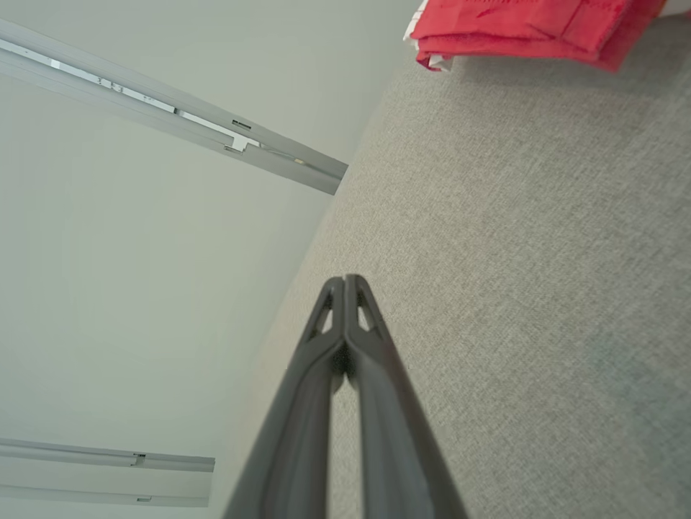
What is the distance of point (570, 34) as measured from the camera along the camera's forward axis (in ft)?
0.382

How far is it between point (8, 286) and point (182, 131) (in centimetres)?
49.3

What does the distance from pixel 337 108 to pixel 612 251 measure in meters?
0.633

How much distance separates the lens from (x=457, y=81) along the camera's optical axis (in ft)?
0.817

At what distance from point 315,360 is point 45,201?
79.8 cm

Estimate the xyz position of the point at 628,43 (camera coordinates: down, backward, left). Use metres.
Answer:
(-0.074, -0.119, -0.097)

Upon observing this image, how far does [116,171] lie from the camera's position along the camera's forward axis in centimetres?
63.9

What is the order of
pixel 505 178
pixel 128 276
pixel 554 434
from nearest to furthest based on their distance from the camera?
pixel 554 434 < pixel 505 178 < pixel 128 276

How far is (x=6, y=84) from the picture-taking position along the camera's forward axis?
1.739 ft

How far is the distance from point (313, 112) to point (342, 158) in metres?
0.109

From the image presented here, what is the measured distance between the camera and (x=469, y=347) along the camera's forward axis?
0.176m

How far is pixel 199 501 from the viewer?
1.028 m

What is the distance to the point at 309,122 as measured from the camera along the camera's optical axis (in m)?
0.687

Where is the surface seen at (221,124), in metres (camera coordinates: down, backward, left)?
(-0.253, -0.650, 0.232)

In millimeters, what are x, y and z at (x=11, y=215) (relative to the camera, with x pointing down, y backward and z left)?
(-84, -624, 631)

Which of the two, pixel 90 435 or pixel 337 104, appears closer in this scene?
pixel 337 104

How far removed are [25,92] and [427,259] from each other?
2.357 feet

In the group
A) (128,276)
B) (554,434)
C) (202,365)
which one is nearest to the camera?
(554,434)

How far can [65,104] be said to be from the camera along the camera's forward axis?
567 millimetres

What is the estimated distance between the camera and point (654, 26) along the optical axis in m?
0.137

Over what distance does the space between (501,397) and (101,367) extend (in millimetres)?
976

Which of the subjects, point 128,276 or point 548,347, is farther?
point 128,276
